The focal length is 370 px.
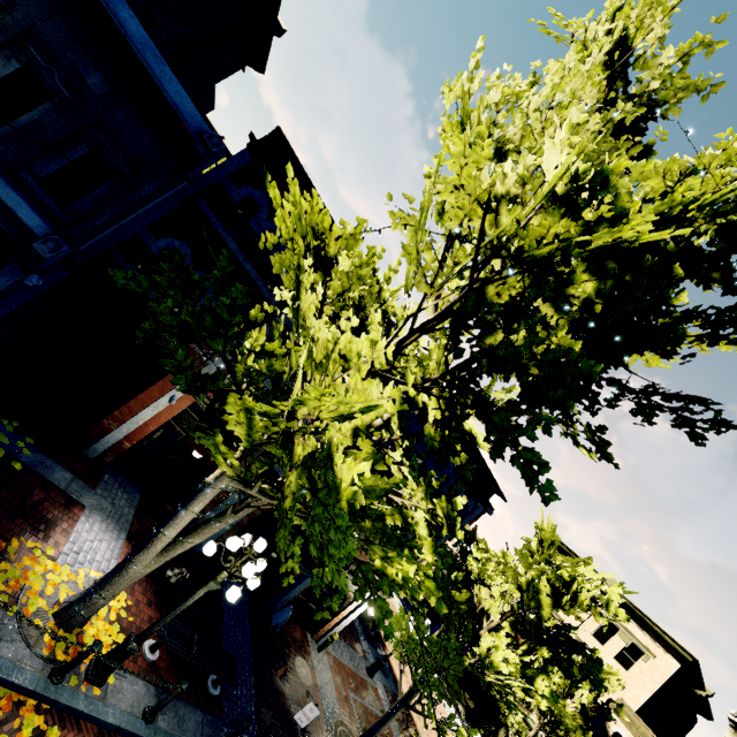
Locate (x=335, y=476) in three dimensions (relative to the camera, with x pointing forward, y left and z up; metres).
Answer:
(4.94, 0.44, -1.44)

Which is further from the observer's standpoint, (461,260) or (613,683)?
(613,683)

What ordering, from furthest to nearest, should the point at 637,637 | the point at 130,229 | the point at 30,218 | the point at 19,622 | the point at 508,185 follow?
the point at 637,637
the point at 130,229
the point at 30,218
the point at 19,622
the point at 508,185

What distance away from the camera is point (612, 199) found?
4.74 m

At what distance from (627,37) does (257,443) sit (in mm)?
9474

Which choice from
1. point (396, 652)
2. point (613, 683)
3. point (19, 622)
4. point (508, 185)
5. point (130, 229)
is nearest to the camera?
point (508, 185)

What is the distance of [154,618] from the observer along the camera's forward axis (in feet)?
28.4

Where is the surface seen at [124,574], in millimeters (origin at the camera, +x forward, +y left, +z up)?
(6852, 4528, -3822)

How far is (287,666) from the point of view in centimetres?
1206

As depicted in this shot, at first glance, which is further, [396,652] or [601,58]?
[396,652]

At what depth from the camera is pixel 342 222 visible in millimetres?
7039

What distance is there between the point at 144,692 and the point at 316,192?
10.2 m

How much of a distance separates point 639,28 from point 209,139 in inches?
323

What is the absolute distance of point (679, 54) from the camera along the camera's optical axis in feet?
19.3

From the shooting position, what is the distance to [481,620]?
44.1ft

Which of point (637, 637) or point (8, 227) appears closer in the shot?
point (8, 227)

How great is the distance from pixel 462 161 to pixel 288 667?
15.0m

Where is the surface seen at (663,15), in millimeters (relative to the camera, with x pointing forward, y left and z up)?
(6016, -4822, 5762)

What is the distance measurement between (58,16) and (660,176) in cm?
1181

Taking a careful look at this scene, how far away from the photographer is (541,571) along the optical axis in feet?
37.9

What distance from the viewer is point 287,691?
36.8 ft

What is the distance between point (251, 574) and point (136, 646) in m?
2.51

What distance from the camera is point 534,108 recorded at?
7008mm
